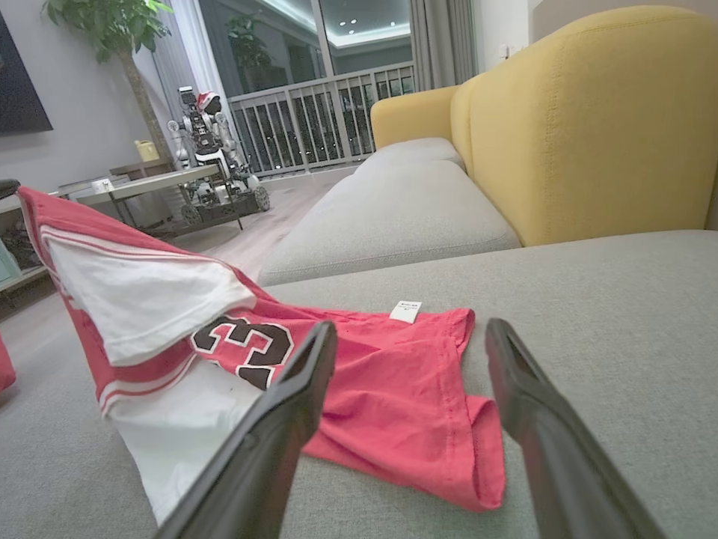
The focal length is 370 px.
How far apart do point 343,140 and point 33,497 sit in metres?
4.321

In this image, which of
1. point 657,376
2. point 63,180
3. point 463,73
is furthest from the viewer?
point 463,73

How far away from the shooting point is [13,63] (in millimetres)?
2565

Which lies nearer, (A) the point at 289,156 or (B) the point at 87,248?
(B) the point at 87,248

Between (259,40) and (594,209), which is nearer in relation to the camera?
(594,209)

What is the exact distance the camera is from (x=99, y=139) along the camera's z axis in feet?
10.511

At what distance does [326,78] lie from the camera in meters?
4.093

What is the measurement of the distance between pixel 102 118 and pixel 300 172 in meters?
1.871

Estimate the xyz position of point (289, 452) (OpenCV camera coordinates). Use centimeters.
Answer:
(-1.4, 3.8, 7.5)

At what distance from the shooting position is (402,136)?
2980 mm

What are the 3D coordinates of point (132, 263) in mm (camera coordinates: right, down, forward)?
(-194, -5, 342)

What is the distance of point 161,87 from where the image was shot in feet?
12.744

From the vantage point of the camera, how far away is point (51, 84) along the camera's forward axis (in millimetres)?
2881

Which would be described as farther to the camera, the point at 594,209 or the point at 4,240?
the point at 4,240

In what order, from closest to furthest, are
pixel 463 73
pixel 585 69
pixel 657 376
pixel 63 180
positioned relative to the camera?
pixel 657 376 < pixel 585 69 < pixel 63 180 < pixel 463 73

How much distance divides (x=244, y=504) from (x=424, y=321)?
0.301 meters

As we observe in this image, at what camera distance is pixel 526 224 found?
711 mm

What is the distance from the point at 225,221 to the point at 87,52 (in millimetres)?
1776

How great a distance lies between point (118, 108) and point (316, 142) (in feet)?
5.970

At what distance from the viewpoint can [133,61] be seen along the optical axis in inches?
135.09

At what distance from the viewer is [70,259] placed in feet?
1.051

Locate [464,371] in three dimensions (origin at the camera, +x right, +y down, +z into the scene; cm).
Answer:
(8.6, 8.4, 29.1)

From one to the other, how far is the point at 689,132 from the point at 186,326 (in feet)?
2.491
